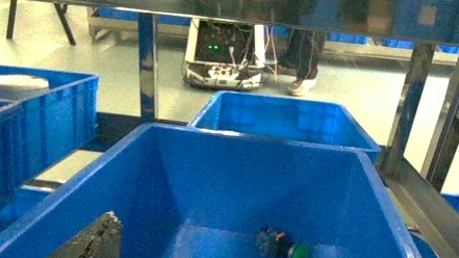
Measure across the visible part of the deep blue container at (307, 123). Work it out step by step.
Real size ≈ 35.8 cm
Endpoints: (206, 104), (368, 135)
Apparent size = √((368 − 206)² + (135 − 104)²) = 165 px
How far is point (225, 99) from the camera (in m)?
1.075
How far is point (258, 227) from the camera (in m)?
0.688
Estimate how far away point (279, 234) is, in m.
0.631
